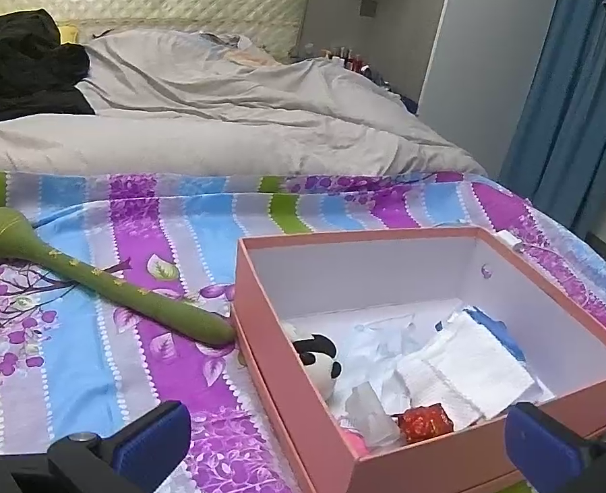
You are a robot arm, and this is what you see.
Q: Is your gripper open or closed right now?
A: It's open.
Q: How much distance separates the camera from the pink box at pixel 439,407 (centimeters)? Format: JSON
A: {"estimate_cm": 47.0}
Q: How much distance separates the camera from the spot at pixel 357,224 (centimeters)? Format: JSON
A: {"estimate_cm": 85.5}
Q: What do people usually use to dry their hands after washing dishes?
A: A kitchen towel.
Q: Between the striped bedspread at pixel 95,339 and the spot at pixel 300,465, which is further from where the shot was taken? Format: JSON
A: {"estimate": "striped bedspread at pixel 95,339"}
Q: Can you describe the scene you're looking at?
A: I'm looking at a colourful striped cloth with a long green object and an open pink box on it. The box holds a black-and-white toy, some white tissue or cloth and a shiny red item. Behind it is a bed with rumpled pale grey bedding, and a blue curtain hangs to the right.
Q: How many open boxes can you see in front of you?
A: There is one open box.
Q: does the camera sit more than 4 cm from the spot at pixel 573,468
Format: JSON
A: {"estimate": true}
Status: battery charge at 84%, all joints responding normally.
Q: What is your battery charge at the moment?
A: My battery charge is 84%.
